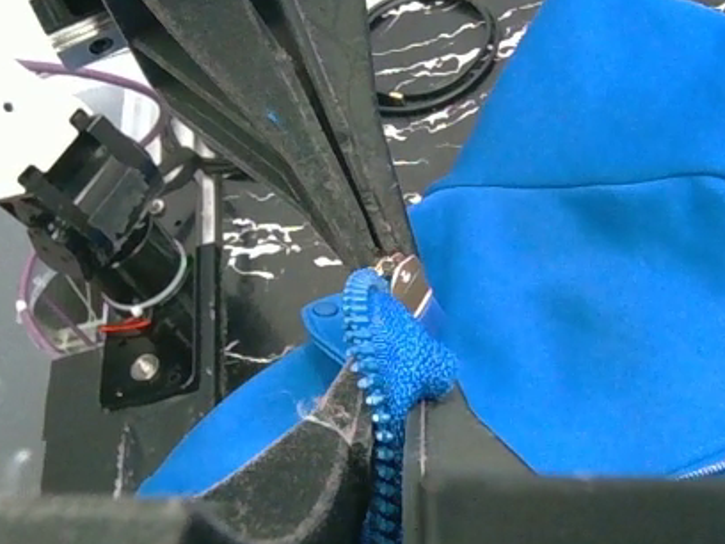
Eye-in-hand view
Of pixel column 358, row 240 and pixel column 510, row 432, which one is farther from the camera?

Pixel column 510, row 432 is the farther one.

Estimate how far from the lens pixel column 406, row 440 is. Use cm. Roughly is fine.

I'd estimate 10 centimeters.

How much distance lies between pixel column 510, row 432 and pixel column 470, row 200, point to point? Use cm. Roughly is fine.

The distance is about 15 centimeters.

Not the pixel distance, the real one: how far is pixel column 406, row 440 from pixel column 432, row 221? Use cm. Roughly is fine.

It comes to 41 centimeters.

